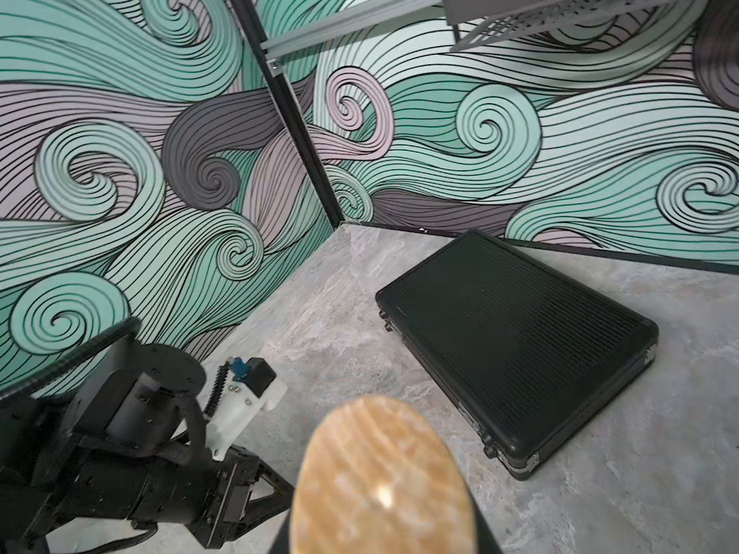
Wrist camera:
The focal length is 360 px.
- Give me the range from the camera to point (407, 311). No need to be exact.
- Somewhere near 51 cm.
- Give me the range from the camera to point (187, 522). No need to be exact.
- Somewhere near 32 cm.
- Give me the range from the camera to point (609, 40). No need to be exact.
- Somewhere near 42 cm.
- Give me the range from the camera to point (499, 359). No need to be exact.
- Somewhere near 41 cm.
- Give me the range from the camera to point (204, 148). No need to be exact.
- Somewhere near 70 cm.
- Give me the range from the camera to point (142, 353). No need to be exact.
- Somewhere near 28 cm.
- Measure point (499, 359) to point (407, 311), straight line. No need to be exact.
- About 15 cm, straight-line.
